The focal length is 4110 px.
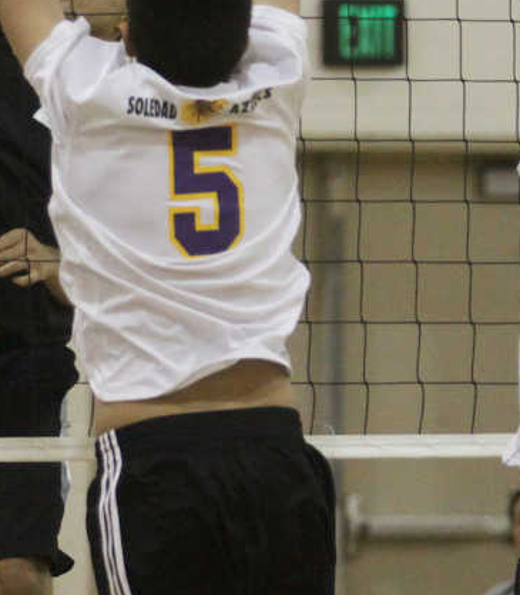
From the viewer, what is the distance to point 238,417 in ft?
25.4

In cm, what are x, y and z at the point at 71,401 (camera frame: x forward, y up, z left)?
(1698, -43, 78)

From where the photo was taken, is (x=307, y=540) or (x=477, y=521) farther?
(x=477, y=521)

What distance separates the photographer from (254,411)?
778 cm

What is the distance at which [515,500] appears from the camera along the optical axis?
15646 mm

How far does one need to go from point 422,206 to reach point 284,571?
10730 millimetres

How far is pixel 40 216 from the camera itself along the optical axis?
396 inches

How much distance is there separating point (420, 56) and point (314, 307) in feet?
4.06

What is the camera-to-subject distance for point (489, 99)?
17733 mm

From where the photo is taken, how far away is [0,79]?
33.5 ft

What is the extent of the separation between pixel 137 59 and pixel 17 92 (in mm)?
2219

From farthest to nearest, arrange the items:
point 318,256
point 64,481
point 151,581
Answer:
1. point 318,256
2. point 64,481
3. point 151,581

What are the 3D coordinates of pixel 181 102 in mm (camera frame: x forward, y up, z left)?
(7808, 371, 149)

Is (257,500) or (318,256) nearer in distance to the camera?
(257,500)

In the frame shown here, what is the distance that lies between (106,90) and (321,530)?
0.93m

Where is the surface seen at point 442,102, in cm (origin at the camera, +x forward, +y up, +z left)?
(1783, 85, -79)

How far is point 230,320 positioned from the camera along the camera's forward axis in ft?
25.4

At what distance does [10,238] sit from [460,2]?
8275mm

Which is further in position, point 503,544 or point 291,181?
point 503,544

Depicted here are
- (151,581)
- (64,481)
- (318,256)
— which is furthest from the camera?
(318,256)

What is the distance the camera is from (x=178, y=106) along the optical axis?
7.82m

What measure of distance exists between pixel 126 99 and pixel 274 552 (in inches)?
35.5

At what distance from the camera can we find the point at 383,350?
18.2 meters
